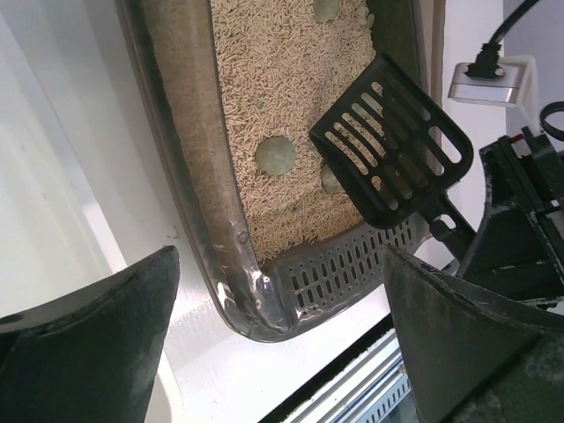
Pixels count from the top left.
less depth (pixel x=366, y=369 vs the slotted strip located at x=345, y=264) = the slotted strip located at x=345, y=264
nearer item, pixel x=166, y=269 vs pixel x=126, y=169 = pixel x=166, y=269
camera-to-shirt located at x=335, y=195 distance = not found
